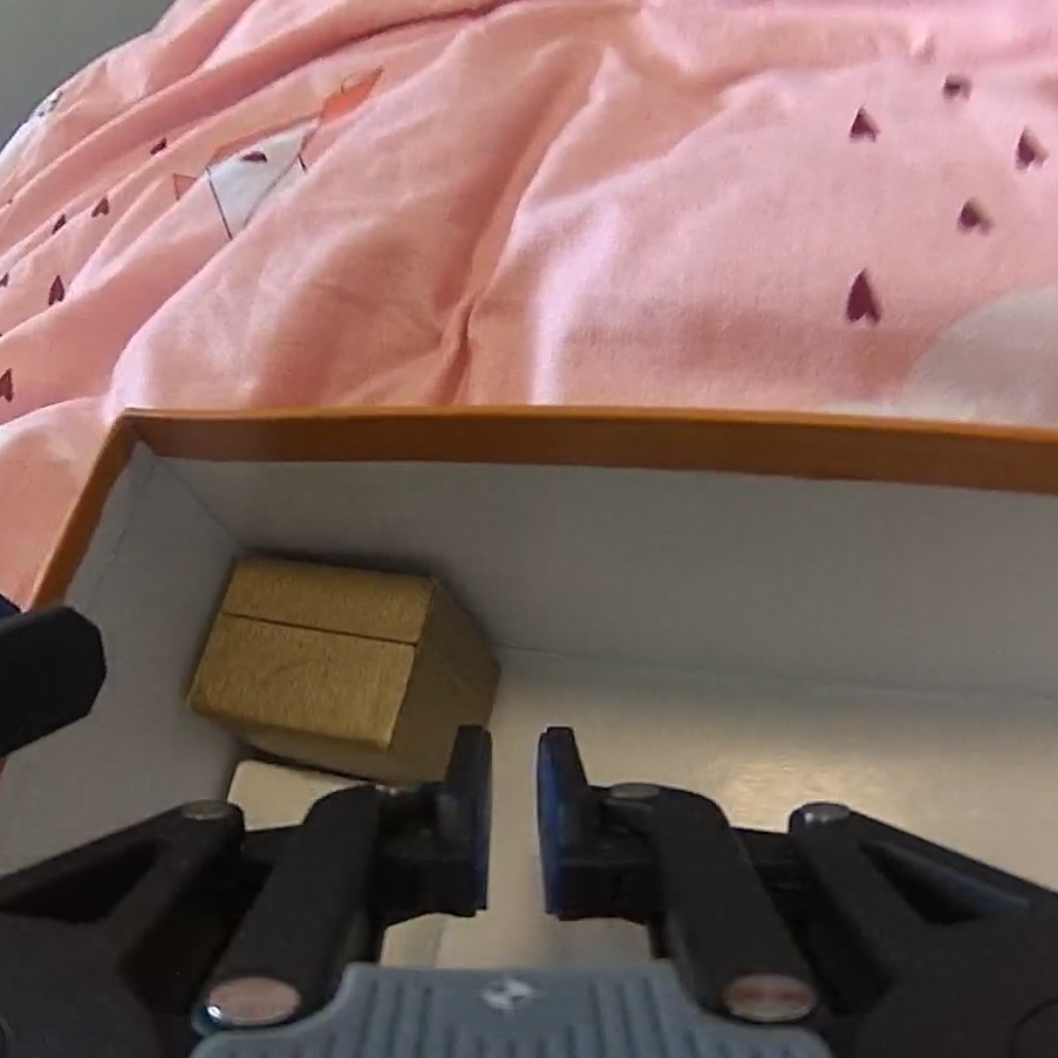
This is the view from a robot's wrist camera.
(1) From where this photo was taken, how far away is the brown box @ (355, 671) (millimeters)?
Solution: Estimated at 203 mm.
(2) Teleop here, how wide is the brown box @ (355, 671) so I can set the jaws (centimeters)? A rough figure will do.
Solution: About 5 cm, judging by the image.
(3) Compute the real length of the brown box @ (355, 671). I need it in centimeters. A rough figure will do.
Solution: Approximately 8 cm.
